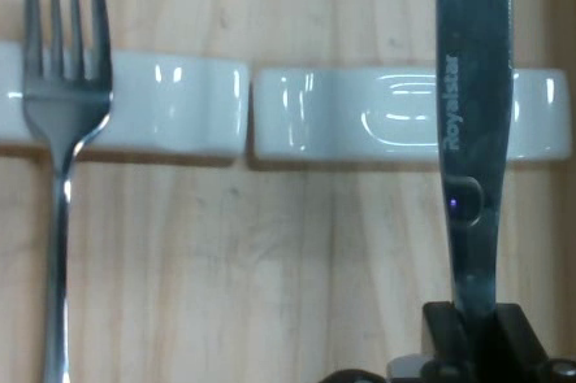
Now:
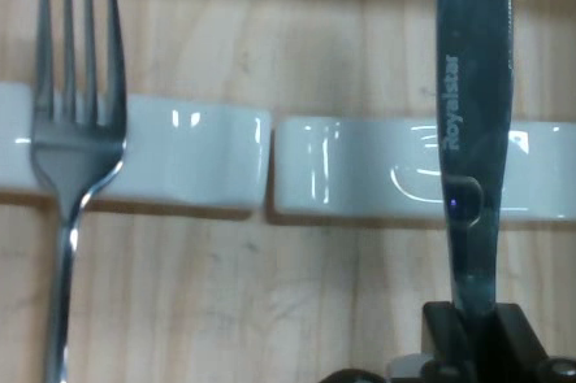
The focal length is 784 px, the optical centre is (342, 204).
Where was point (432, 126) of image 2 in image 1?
[400, 76]
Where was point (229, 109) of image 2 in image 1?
[209, 63]
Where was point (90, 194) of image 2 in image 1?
[80, 145]
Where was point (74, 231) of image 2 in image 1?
[68, 182]
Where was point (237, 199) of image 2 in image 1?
[219, 147]
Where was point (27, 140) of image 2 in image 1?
[19, 95]
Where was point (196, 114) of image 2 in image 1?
[178, 68]
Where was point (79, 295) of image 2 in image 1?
[75, 240]
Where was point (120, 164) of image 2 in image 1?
[107, 116]
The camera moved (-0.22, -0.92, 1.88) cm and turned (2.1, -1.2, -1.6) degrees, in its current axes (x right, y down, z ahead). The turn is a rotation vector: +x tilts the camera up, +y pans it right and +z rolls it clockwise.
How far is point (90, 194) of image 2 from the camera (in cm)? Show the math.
Same point in image 1: (80, 145)
Lens distortion: small
Without the rotation = (80, 145) rotated by (-2.1, 1.2, 1.6) degrees = (100, 167)
Disparity in y = 167 − 194 = -27 px
Pixels from centre = 167 − 204 = -37 px
Depth = (focal length × move down − pixels from centre × move ahead) / disparity = (784 × (-0.92) − (-37) × 1.88) / (-27) = (-721.28 − (-69.56)) / (-27) = -651.72 / (-27) = 24.1 cm
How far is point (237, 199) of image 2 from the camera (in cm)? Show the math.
Same point in image 1: (219, 147)
Lens distortion: small
Without the rotation = (219, 147) rotated by (-2.1, 1.2, 1.6) degrees = (237, 173)
Disparity in y = 173 − 199 = -26 px
Pixels from centre = 173 − 204 = -31 px
Depth = (focal length × move down − pixels from centre × move ahead) / disparity = (784 × (-0.92) − (-31) × 1.88) / (-26) = (-721.28 − (-58.28)) / (-26) = -663 / (-26) = 25.5 cm
